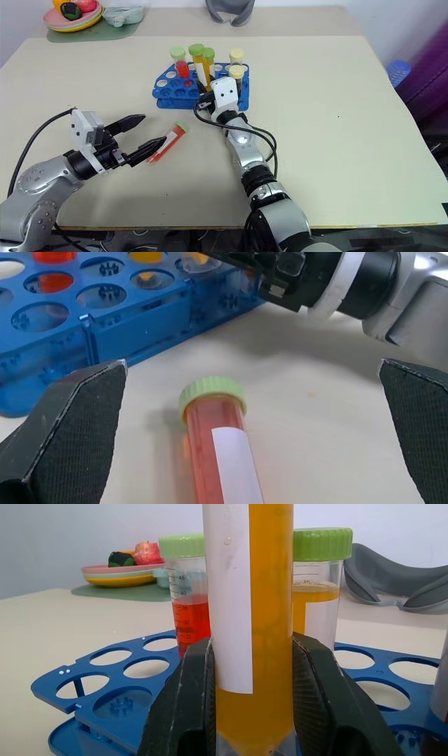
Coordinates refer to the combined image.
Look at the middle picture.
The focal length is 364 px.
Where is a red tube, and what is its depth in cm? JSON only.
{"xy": [226, 477], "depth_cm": 15.3}
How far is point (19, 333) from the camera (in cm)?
18.1
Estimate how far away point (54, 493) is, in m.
0.062
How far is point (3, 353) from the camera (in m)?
0.170
